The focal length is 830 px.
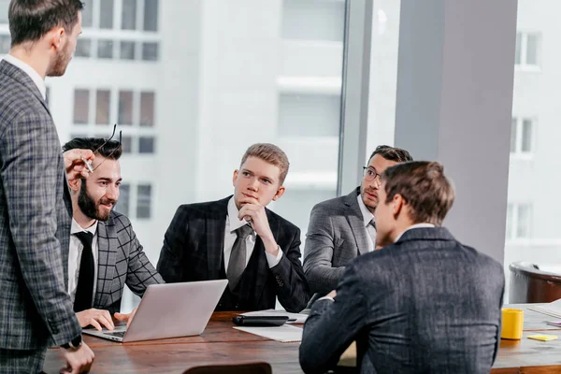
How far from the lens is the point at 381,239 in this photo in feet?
7.46

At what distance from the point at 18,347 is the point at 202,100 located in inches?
123

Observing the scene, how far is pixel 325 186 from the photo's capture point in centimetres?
550

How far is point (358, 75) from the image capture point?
17.8 feet

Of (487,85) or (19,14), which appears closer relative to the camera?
(19,14)

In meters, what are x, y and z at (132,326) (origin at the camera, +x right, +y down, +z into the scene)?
(-0.45, 0.43, 2.54)

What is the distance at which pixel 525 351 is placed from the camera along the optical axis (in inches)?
109

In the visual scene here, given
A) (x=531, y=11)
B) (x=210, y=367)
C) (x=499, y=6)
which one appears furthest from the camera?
(x=531, y=11)

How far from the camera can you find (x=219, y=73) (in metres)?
5.03

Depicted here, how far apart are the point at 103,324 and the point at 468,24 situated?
2792 mm

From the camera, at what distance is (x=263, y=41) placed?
203 inches

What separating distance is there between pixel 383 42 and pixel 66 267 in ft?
12.3

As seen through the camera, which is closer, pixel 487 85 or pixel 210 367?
pixel 210 367

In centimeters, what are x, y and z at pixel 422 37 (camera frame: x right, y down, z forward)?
(80, -84, 468)

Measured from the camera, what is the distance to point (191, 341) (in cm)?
267

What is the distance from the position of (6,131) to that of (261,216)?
5.37 feet

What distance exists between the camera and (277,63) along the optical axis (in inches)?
205

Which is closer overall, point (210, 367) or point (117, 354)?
point (210, 367)

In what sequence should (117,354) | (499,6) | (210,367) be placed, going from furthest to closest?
1. (499,6)
2. (117,354)
3. (210,367)

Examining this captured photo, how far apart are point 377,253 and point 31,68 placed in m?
0.98

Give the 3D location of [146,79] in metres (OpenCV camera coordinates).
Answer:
(-0.78, -0.63, 4.84)

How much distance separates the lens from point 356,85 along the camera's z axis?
215 inches

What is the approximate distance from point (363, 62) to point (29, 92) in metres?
3.63
